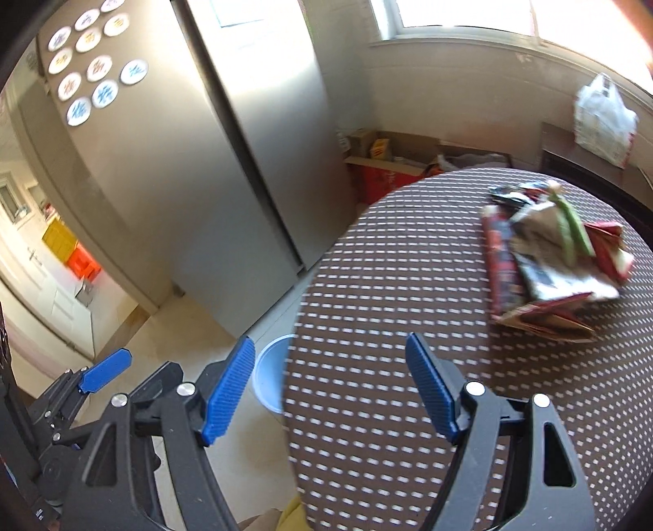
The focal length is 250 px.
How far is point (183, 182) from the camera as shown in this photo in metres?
0.628

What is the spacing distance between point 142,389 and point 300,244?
3.394ft

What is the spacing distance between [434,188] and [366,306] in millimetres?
210

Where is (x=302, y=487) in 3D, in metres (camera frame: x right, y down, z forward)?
(-0.019, 0.160, 0.136)

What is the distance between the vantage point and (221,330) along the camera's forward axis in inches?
44.95

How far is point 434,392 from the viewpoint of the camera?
7.9 centimetres

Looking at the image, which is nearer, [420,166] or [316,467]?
[316,467]

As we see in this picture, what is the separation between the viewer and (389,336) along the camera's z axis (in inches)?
7.99

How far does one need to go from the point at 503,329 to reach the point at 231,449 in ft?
3.301

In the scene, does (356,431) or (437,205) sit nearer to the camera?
(356,431)

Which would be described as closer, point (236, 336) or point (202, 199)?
point (202, 199)

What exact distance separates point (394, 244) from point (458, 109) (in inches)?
42.78

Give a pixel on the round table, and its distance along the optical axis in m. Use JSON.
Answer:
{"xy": [407, 286], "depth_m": 0.230}

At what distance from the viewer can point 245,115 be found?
66.9 centimetres

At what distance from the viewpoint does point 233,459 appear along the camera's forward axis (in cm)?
71.6

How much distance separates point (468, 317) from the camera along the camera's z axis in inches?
7.54

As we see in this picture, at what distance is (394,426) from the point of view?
0.505ft

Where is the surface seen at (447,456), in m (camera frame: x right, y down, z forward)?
(0.084, 0.129, 0.127)
